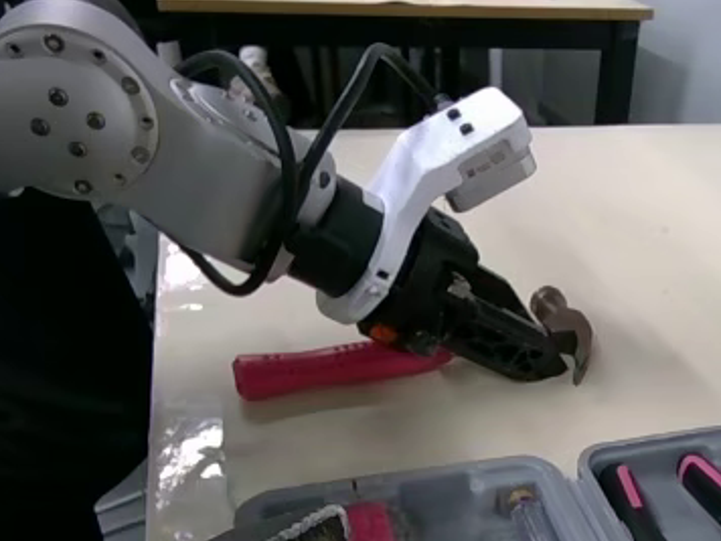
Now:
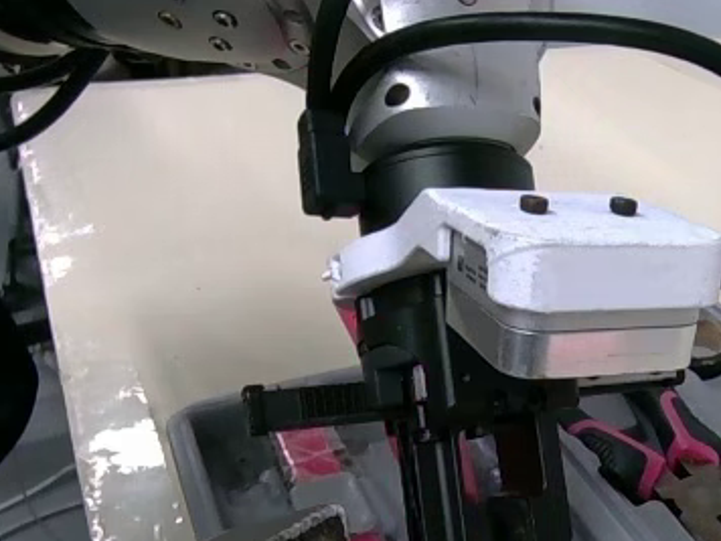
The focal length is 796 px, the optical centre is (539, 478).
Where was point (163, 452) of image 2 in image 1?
hidden
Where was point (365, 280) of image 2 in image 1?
moved
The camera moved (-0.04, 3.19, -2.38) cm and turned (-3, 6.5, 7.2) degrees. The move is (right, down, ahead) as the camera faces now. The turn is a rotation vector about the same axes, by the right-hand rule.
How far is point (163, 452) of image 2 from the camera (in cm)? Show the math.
Same point in image 1: hidden, so can't triangulate
Depth: about 31.1 cm
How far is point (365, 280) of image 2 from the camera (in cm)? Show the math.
Same point in image 1: it moved, so can't triangulate
Depth: about 18.5 cm
